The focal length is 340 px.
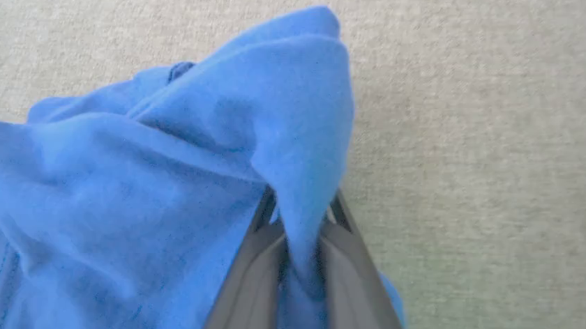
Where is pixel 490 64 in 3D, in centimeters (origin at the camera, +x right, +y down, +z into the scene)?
(8.8, -4.5, 14.7)

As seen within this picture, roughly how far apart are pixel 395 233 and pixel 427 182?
0.025 m

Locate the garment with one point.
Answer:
(123, 199)

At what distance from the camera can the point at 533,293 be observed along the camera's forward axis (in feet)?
0.416

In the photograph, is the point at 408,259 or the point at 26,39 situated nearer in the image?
the point at 408,259

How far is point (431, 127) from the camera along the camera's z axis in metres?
0.145

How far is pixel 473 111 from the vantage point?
143mm

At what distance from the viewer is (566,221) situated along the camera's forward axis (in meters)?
0.128

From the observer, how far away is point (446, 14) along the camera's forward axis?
0.158 metres

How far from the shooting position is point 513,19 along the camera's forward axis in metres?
0.150

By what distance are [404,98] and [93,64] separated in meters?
0.171

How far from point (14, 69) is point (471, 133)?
0.846 feet

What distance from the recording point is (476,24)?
153 mm

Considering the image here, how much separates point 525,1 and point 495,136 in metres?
0.072

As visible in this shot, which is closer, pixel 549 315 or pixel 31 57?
pixel 549 315

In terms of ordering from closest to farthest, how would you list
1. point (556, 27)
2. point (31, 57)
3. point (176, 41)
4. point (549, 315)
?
point (549, 315) < point (556, 27) < point (176, 41) < point (31, 57)

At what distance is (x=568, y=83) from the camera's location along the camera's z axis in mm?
139

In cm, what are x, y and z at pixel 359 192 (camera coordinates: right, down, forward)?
(2.8, 1.2, 14.6)
